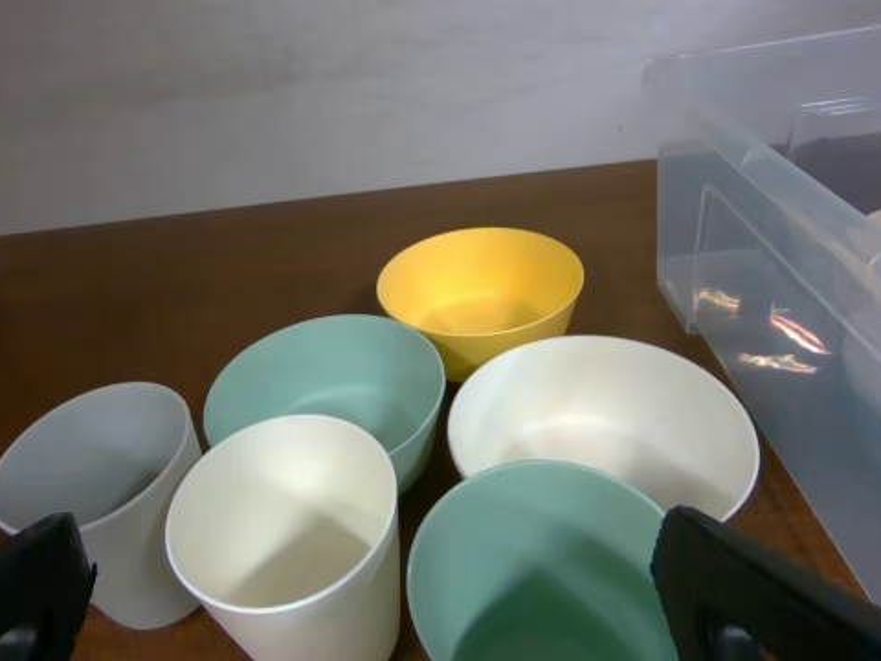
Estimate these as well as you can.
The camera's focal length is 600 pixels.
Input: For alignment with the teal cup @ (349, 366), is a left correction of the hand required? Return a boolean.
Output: True
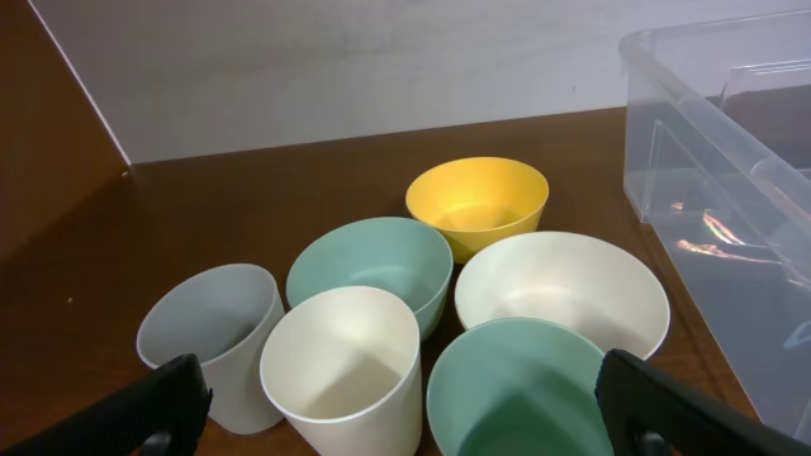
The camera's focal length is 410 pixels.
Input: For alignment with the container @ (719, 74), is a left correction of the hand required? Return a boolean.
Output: False
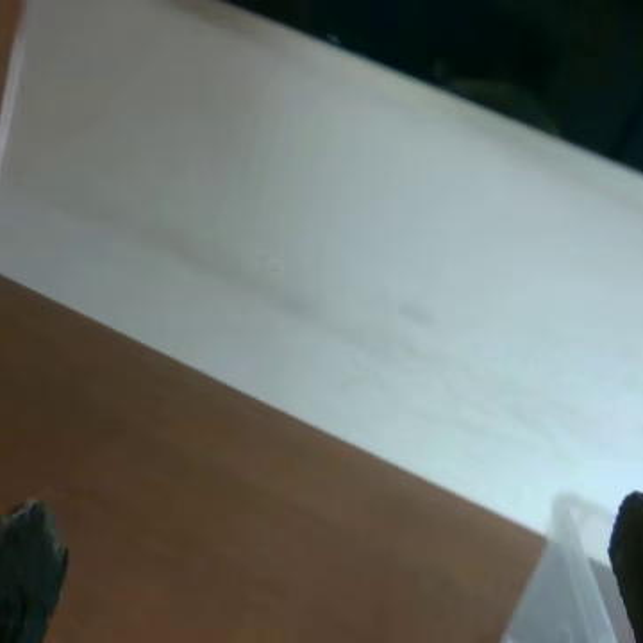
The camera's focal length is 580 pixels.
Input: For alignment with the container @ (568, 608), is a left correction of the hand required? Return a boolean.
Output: False
